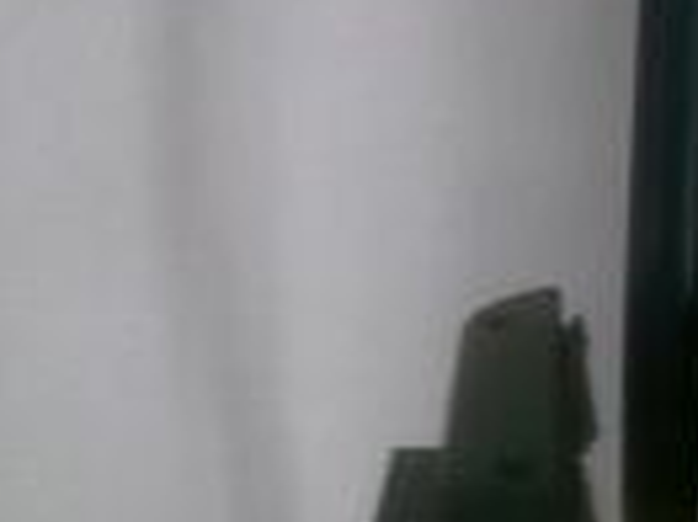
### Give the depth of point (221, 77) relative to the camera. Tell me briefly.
Depth: 172mm.

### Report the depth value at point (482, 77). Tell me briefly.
173mm, roughly.

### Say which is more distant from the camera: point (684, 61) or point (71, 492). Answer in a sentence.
It would be point (71, 492).

